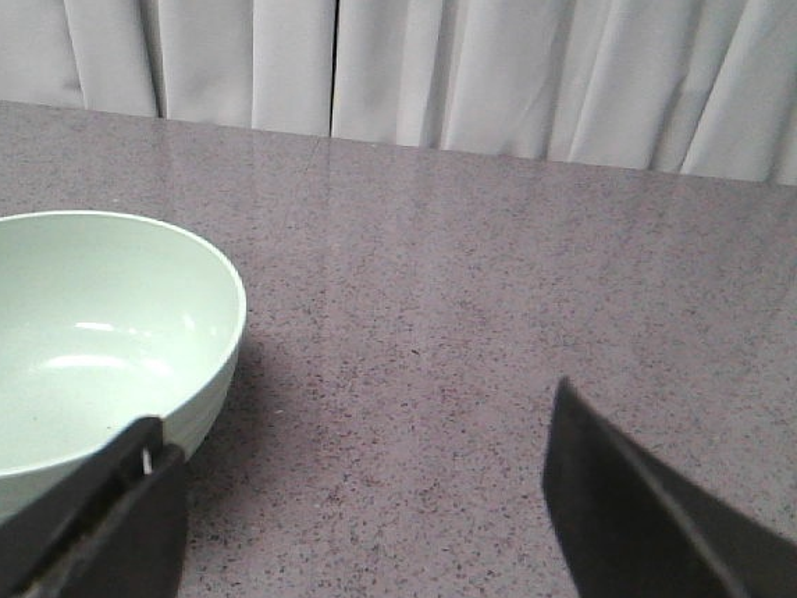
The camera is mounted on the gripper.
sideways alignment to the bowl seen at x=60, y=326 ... 180 millimeters to the left.
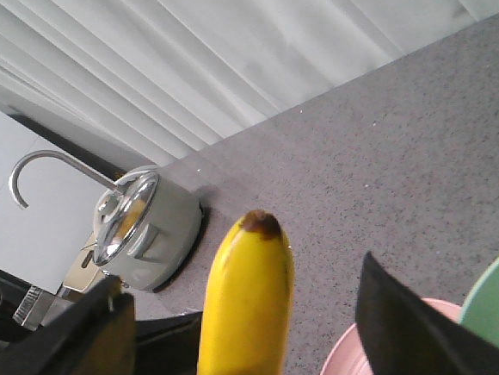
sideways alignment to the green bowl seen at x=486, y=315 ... 158 millimeters to the right.
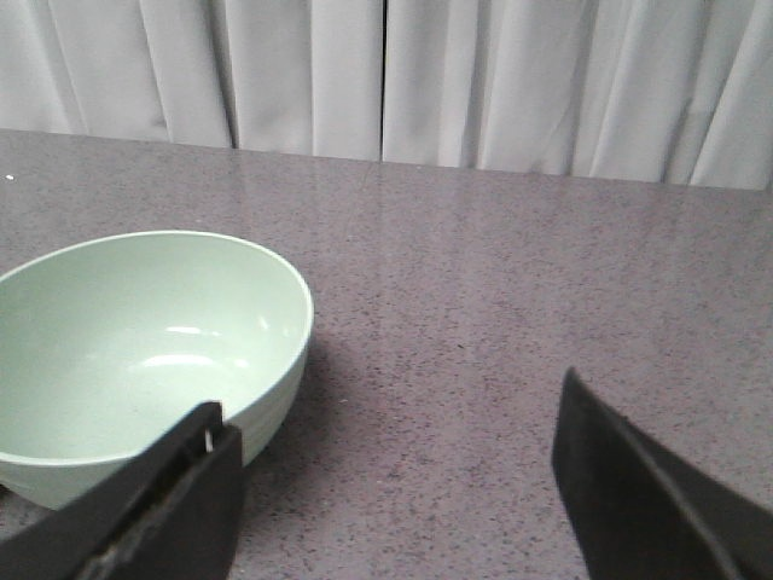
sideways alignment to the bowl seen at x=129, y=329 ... 182 millimeters to the left.
